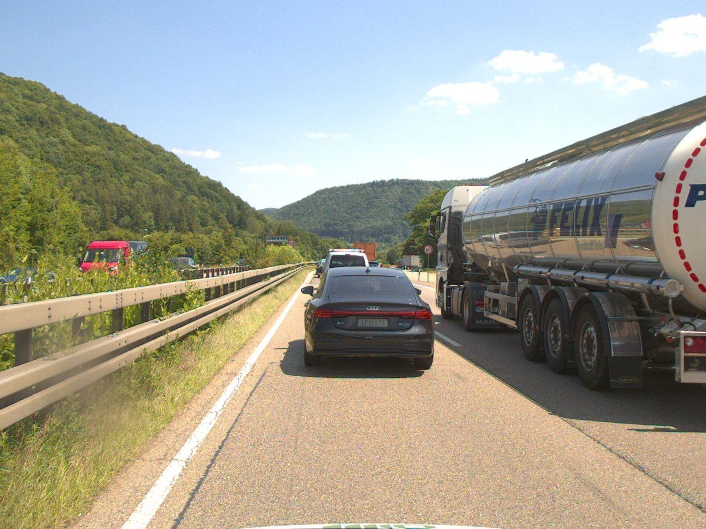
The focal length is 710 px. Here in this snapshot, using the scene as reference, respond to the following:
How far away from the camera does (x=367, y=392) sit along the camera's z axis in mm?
8424

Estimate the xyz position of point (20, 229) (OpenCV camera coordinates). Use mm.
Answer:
(-26333, -2624, 55930)

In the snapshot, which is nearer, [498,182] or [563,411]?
[563,411]

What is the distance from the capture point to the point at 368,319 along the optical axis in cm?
934

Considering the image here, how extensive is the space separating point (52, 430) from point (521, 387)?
5.72 metres

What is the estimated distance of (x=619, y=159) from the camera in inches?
360

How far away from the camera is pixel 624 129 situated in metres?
9.90

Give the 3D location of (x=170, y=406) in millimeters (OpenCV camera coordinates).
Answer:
(-1791, 1323, 6958)

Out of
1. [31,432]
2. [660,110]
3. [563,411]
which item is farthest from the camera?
[660,110]

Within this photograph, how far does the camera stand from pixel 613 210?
8.74m

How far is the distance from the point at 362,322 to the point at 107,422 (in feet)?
12.6

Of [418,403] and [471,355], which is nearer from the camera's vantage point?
[418,403]

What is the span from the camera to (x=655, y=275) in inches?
305

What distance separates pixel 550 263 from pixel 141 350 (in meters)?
7.04

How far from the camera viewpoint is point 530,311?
1182 cm

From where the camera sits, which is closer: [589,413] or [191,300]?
[589,413]

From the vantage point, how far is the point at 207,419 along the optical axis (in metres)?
6.79

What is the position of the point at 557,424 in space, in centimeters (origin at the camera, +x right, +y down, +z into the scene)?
(196, 146, 689)

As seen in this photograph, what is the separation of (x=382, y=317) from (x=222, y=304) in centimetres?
536

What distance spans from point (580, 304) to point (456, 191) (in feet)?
32.9

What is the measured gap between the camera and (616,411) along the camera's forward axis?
7419 mm

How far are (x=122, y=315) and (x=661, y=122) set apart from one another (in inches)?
272

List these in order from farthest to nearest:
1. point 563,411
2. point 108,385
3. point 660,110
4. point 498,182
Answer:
point 498,182 → point 660,110 → point 563,411 → point 108,385
